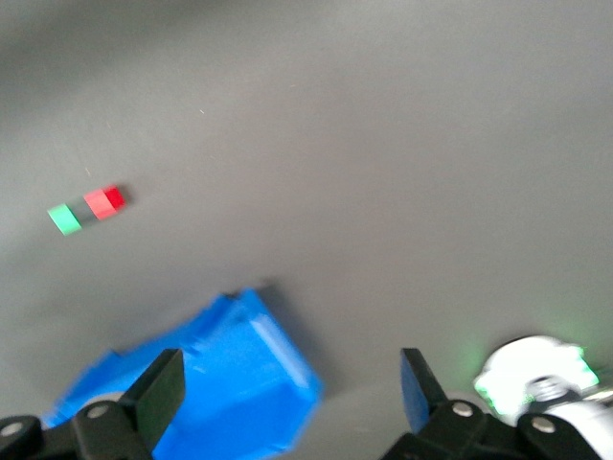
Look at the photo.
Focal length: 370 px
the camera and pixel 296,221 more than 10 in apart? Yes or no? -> Yes.
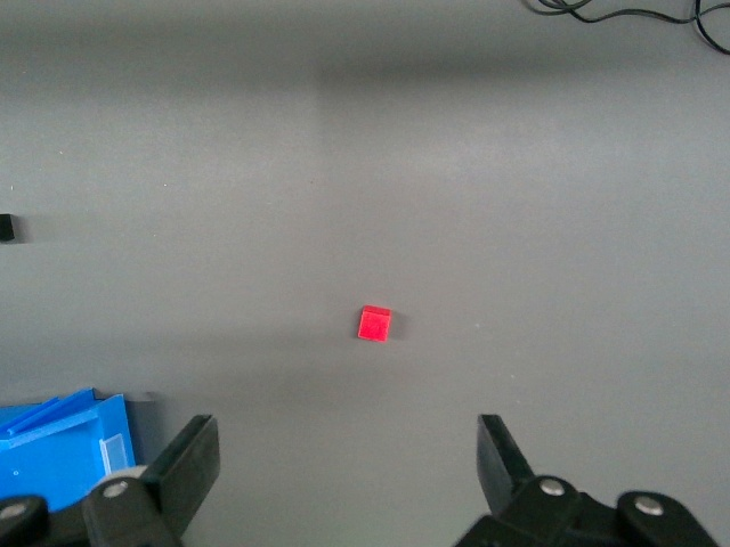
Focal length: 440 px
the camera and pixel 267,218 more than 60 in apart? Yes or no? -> No.
